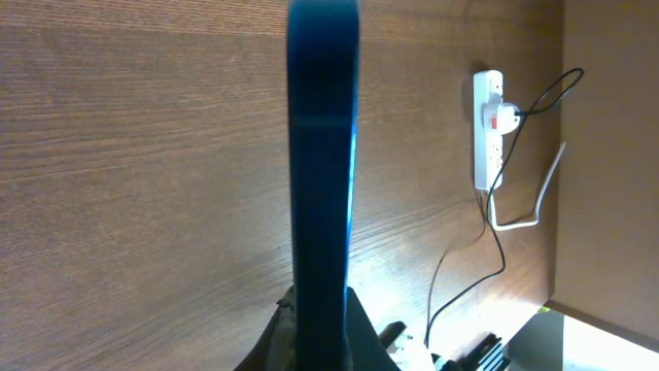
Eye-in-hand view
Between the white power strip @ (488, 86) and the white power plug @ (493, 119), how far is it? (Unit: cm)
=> 6.3 centimeters
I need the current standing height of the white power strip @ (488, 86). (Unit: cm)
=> 2.7 centimeters
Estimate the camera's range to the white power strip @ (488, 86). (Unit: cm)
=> 56.6 centimeters
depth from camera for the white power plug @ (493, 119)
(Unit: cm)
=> 54.7 centimeters
